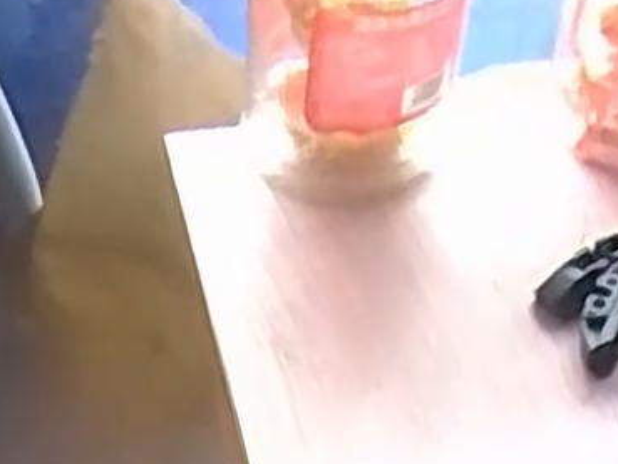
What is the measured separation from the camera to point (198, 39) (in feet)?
3.176

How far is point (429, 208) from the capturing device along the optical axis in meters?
0.631

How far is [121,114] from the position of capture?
39.79 inches

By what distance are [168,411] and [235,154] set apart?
581mm

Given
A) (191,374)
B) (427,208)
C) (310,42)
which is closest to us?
(310,42)

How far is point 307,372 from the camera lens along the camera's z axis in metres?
0.531

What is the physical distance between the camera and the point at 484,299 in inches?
22.51

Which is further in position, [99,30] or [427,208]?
[99,30]

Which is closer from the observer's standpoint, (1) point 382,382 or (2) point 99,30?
(1) point 382,382

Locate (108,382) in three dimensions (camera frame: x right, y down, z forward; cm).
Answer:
(-19.6, 14.7, 118.2)

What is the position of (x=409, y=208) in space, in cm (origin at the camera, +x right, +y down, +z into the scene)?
(5.2, -1.2, 62.8)

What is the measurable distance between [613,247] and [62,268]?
66.9 centimetres

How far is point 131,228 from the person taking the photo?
1091 millimetres

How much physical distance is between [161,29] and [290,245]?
0.410 m

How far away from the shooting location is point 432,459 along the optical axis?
48.3 centimetres

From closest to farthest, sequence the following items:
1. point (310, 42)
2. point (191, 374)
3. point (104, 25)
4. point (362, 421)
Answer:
point (362, 421), point (310, 42), point (104, 25), point (191, 374)

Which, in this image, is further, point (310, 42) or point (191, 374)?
point (191, 374)

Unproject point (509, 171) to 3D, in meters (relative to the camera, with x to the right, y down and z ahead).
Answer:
(0.111, -0.033, 0.669)

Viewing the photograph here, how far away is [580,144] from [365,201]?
4.85 inches

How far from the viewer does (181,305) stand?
1140mm

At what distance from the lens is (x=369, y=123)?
24.11 inches

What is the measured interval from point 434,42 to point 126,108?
46.9cm

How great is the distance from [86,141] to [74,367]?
0.262m
